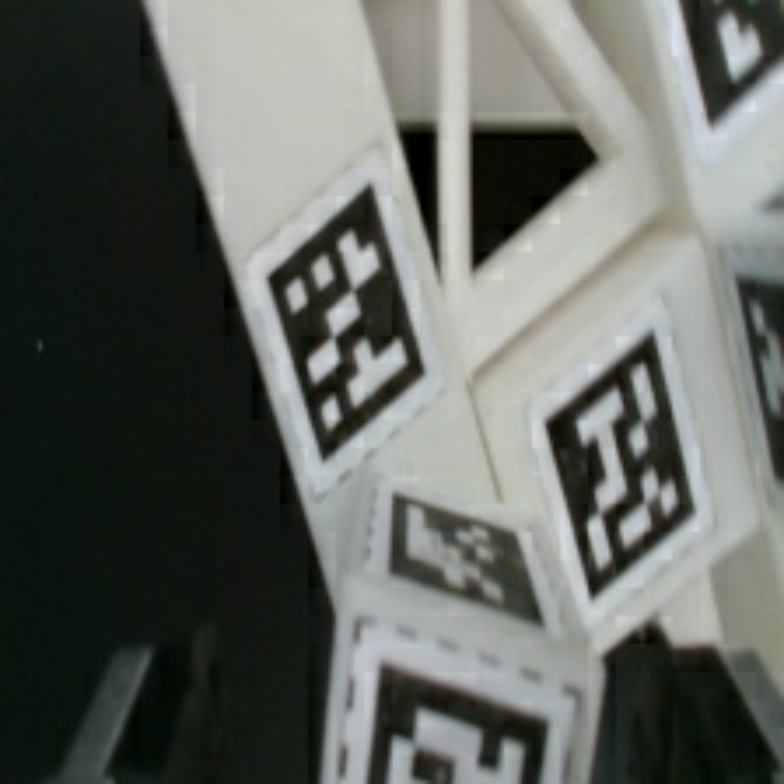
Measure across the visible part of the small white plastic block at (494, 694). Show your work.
True size: about 3.1 cm
Edges: (334, 679), (596, 704)
Size in the image = sqrt((596 - 334)^2 + (704 - 679)^2) = 263 px
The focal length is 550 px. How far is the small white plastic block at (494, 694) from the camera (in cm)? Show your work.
Distance from the camera = focal length * true size / size in the image = 550 * 3.1 / 263 = 6.5 cm
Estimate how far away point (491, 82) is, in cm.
15.8
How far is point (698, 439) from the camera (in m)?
0.098
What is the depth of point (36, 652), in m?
0.203
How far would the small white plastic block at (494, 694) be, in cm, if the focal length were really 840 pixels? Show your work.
Distance from the camera = focal length * true size / size in the image = 840 * 3.1 / 263 = 9.9 cm
